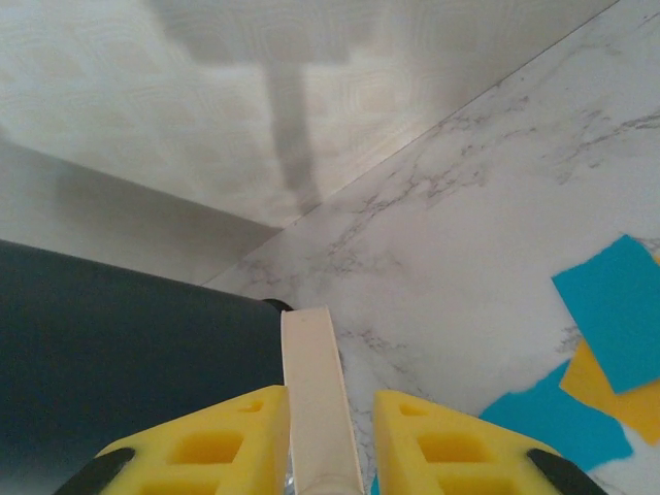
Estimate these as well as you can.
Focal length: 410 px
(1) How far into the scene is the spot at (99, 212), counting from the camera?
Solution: roughly 410 mm
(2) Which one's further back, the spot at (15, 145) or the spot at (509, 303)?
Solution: the spot at (15, 145)
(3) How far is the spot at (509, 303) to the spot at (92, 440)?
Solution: roughly 242 mm
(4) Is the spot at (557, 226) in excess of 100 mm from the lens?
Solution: yes
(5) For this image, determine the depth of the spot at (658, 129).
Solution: roughly 177 mm
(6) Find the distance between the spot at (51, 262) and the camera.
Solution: roughly 271 mm
